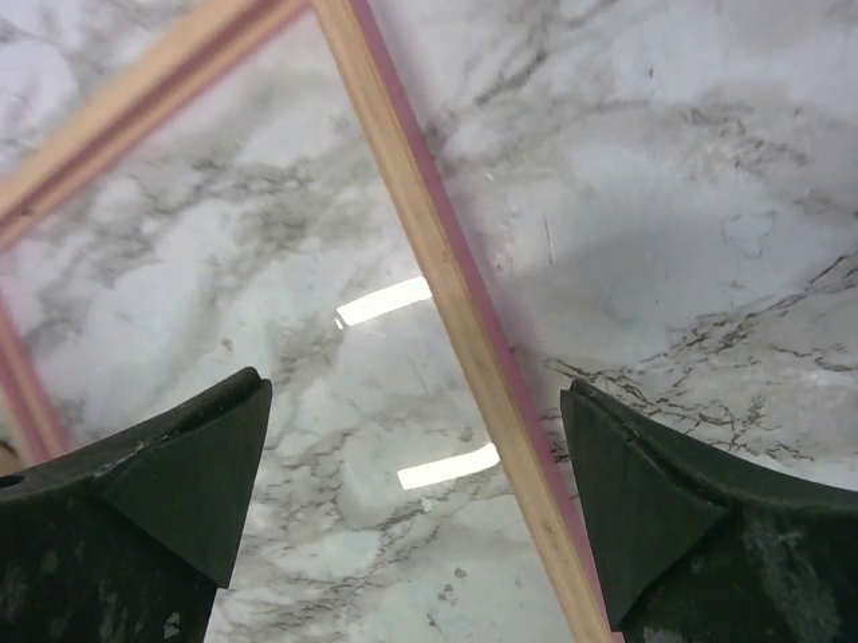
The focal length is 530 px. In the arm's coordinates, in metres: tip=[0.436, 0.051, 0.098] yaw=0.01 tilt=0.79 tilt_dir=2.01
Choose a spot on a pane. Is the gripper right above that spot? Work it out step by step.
Pane: pixel (231, 248)
Where the gripper would land: (486, 347)
Error right in the picture ≈ -0.138 m
Error up in the picture ≈ 0.040 m
Picture right, in the arm's axes = (cos(yaw), sin(yaw)) = (cos(0.01), sin(0.01)) = (1.000, 0.010)
Picture up, in the arm's axes = (-sin(yaw), cos(yaw)) = (-0.010, 1.000)
Move = error right × picture right + error up × picture up = -0.138 × (1.000, 0.010) + 0.040 × (-0.010, 1.000) = (-0.138, 0.039) m
Target = tip + move = (0.436, 0.051) + (-0.138, 0.039) = (0.298, 0.090) m
Length of the move = √((-0.138)² + 0.039²) = 0.143 m
Lined up (within 0.02 m)? 0.143 ≥ 0.02, so no
